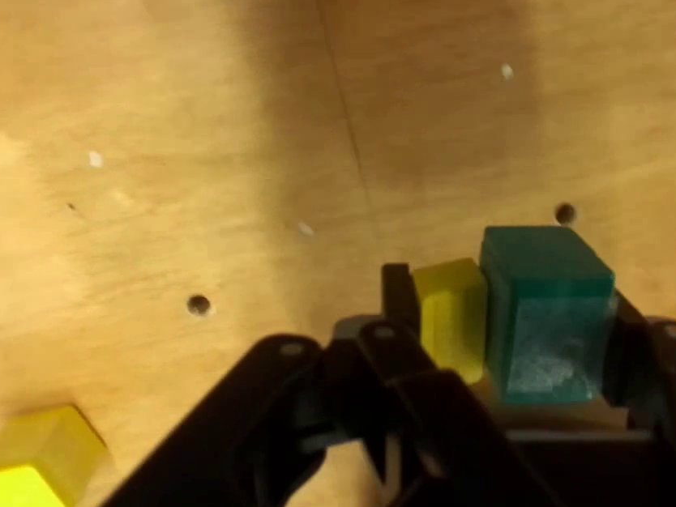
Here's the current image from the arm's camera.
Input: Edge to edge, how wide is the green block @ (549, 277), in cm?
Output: approximately 2.9 cm
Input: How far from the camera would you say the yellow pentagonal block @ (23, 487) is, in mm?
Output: approximately 221 mm
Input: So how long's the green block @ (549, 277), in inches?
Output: approximately 1.8 in
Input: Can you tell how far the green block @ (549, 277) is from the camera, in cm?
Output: approximately 13.4 cm
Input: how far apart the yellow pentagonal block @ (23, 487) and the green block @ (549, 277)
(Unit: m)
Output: approximately 0.210 m
